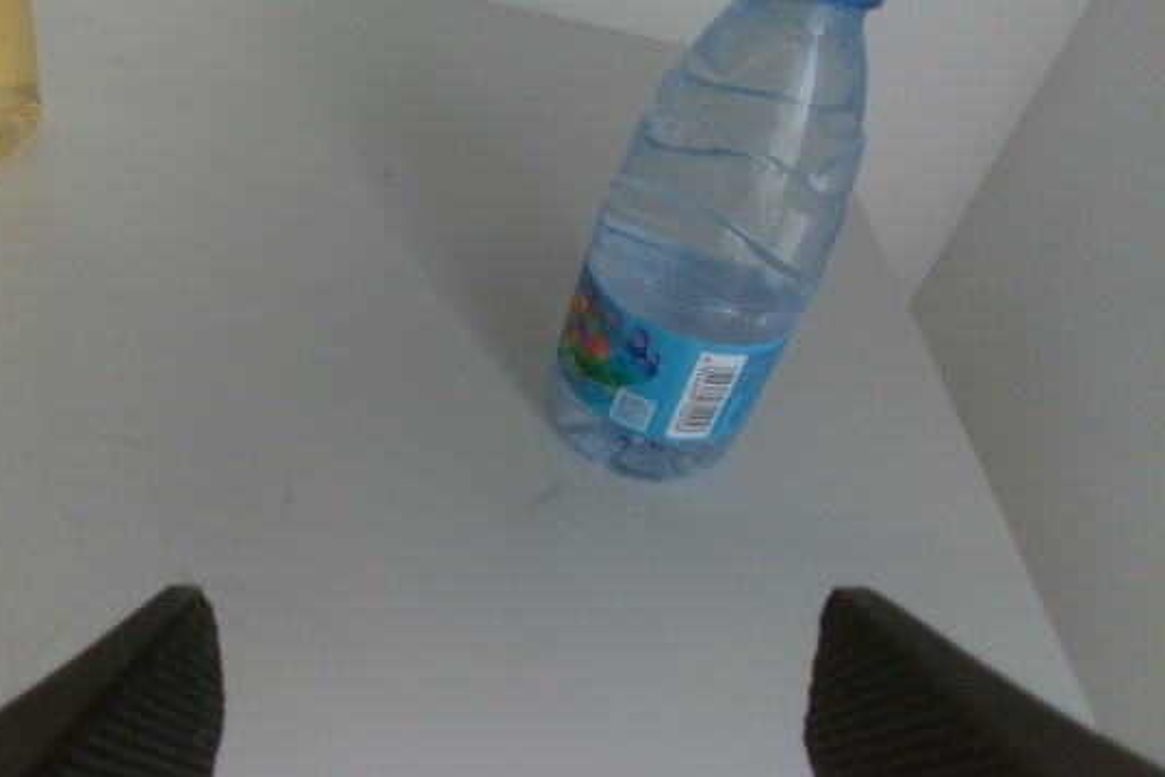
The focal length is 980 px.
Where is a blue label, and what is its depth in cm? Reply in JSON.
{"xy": [671, 383], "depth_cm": 27.5}
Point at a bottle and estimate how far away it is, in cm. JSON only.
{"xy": [723, 209], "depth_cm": 25.3}
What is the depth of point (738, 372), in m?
0.274
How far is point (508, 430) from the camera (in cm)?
31.5
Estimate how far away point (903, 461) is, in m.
0.345
